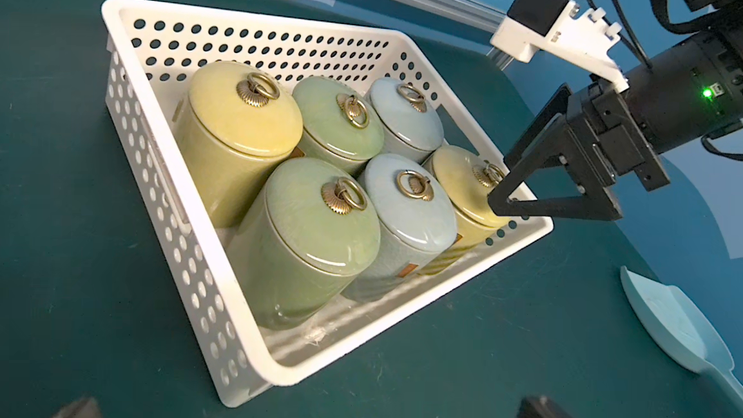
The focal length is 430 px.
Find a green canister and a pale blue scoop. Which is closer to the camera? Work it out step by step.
Green canister: at (303, 244), depth ≈ 23.3 cm
Pale blue scoop: at (673, 335), depth ≈ 50.5 cm
Depths: 23.3 < 50.5
Closer to the camera: green canister
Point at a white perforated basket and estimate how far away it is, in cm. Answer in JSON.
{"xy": [165, 40], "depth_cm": 32.3}
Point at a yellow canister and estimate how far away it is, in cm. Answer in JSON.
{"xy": [238, 118], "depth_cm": 25.9}
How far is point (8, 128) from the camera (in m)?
0.281
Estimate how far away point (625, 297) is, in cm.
54.6
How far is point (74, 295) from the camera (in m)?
0.243
